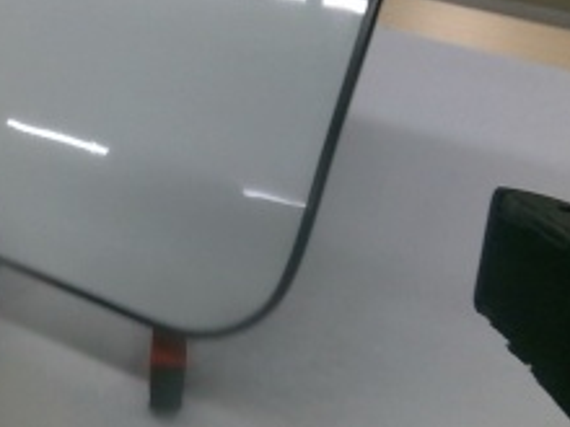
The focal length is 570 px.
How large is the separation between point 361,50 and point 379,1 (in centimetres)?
1.3

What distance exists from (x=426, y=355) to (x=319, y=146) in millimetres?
98

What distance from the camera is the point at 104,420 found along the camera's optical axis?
171 mm

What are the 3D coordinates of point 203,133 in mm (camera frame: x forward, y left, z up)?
(157, 23, 23)

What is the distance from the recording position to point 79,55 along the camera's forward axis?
0.520ft

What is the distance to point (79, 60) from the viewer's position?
158 millimetres

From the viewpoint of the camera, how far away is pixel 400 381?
0.672 ft

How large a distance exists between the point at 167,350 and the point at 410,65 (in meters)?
0.25

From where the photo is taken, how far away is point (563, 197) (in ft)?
0.95

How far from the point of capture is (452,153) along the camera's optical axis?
0.979ft

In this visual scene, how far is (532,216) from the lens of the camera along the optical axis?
3.50 inches

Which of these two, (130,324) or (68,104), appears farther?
(130,324)

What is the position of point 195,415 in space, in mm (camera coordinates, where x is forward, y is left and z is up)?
(179, 29, -63)

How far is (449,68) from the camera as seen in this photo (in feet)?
1.16

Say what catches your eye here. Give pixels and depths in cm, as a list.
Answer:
- small red-and-black marker (169, 363): 16.9 cm

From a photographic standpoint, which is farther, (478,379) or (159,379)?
(478,379)

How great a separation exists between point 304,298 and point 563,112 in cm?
20.8

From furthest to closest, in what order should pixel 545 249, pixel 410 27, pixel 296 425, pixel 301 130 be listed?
pixel 410 27 > pixel 296 425 > pixel 301 130 > pixel 545 249
